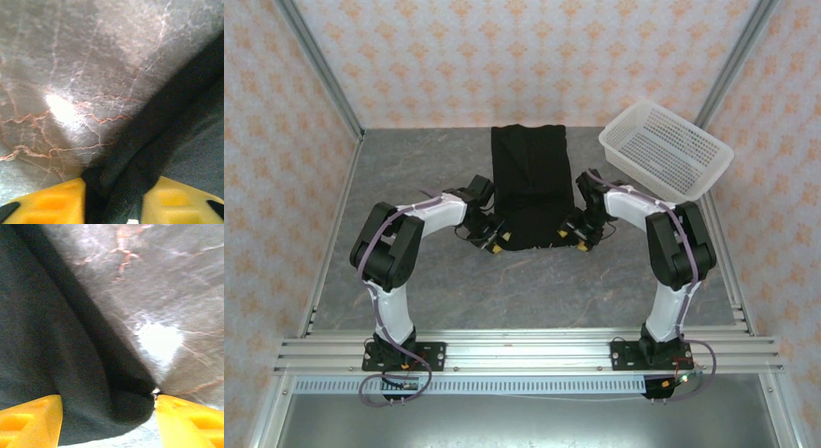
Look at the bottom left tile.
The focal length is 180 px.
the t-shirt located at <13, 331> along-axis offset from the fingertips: 1.0 cm
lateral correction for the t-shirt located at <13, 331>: left
